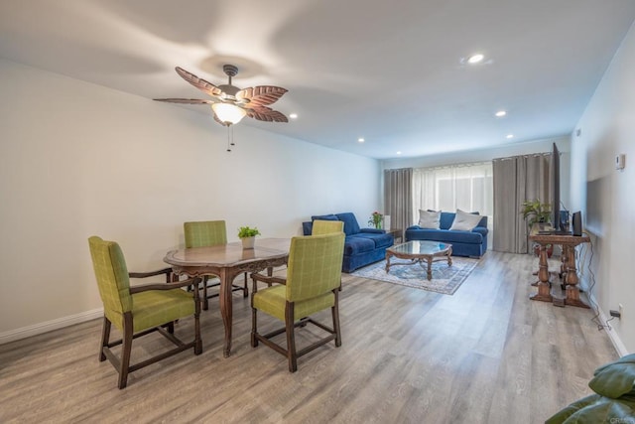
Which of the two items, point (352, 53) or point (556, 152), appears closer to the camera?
point (352, 53)

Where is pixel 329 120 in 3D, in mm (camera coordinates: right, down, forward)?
(192, -1416, 4164)

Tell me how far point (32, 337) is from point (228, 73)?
3071 mm

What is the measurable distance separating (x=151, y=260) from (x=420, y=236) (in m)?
5.36

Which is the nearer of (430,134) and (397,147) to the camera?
(430,134)

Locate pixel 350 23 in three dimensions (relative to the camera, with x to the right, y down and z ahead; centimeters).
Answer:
(24, -135, 192)

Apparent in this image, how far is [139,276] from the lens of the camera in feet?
7.47

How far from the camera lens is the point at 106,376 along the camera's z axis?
1.92 m

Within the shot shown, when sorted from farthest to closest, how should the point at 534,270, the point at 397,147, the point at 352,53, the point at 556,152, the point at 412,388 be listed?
the point at 397,147 → the point at 534,270 → the point at 556,152 → the point at 352,53 → the point at 412,388

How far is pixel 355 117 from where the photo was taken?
4039mm

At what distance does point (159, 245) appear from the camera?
11.1 feet

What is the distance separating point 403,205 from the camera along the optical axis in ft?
25.2

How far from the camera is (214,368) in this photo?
201 centimetres

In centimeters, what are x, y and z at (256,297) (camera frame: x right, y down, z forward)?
(-51, 72, 226)

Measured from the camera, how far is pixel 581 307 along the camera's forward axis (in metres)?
3.00

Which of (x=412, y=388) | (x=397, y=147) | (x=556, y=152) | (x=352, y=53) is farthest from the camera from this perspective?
(x=397, y=147)

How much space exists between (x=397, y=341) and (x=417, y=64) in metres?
2.52

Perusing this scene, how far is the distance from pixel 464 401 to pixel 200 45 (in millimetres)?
3159

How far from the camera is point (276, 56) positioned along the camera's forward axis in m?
2.33

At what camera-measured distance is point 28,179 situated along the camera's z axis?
2.51 meters

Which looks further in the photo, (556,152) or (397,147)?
(397,147)

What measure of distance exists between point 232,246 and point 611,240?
3.63 metres

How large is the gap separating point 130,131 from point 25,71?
2.98ft
